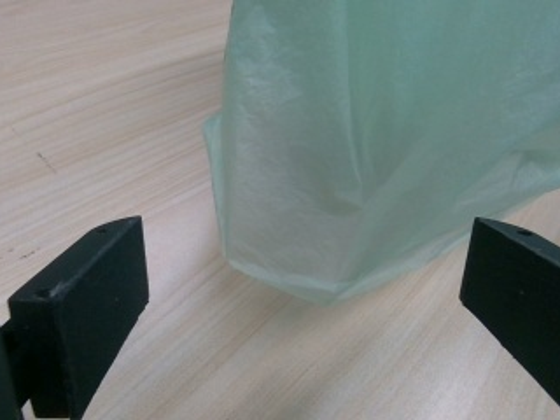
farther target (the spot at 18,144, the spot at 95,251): spot at 18,144
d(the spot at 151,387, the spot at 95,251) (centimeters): 8.6
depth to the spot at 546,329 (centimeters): 7.5
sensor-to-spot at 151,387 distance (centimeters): 13.6
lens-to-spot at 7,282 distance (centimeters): 15.0
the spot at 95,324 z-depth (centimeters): 7.0
